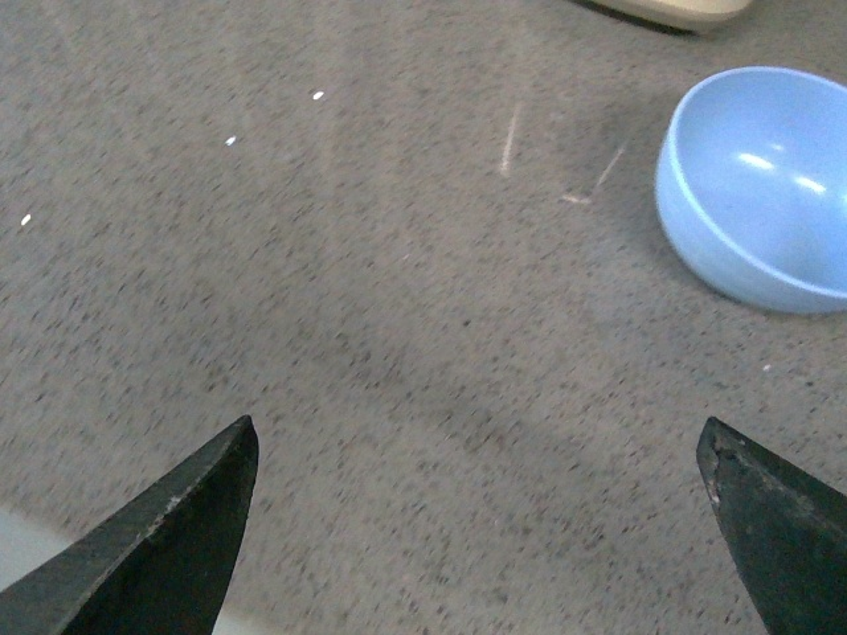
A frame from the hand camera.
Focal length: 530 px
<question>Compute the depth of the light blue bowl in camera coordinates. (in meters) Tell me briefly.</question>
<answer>Somewhere near 0.305 m.</answer>
